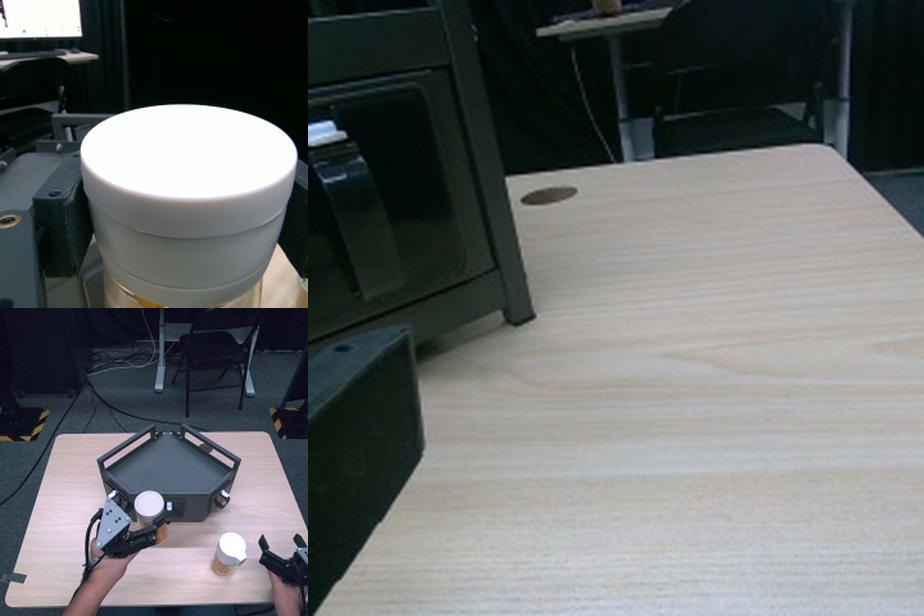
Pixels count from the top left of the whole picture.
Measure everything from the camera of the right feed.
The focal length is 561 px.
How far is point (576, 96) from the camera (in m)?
2.227
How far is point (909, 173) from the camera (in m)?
2.362
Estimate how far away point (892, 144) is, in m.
2.301
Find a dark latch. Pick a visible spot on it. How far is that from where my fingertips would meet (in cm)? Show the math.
Where the fingertips would meet: pixel (680, 341), depth ≈ 11.2 cm
Dark latch: pixel (355, 216), depth ≈ 27.4 cm
Ahead = object depth - fingertip depth = 27.4 - 11.2 = 16.2 cm
Right of the fingertips ≈ -14.7 cm
Down from the fingertips ≈ -5.2 cm
Total distance = √(ahead² + right² + down²) = √(16.2² + (-14.7)² + (-5.2)²) = 22.5 cm
